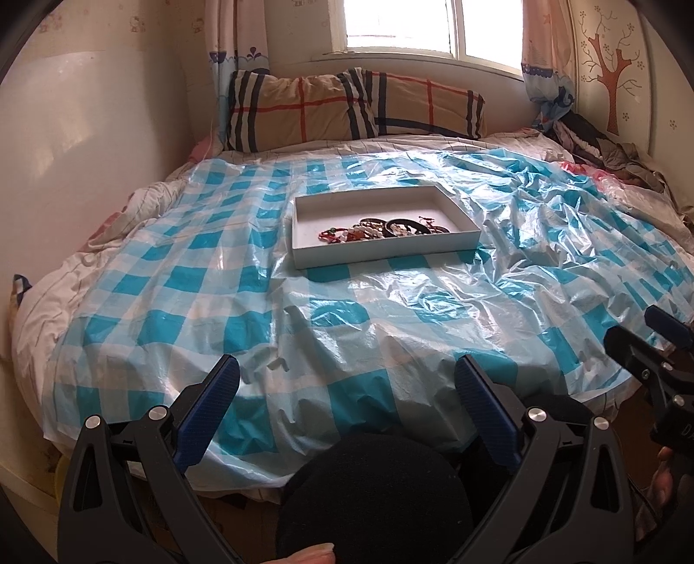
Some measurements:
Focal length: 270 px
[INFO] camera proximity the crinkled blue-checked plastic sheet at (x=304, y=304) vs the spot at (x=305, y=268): the crinkled blue-checked plastic sheet at (x=304, y=304)
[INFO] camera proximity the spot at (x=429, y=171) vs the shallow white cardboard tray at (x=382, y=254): the shallow white cardboard tray at (x=382, y=254)
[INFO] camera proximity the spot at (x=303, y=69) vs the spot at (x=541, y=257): the spot at (x=541, y=257)
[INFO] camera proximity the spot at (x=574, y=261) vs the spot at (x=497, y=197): the spot at (x=574, y=261)
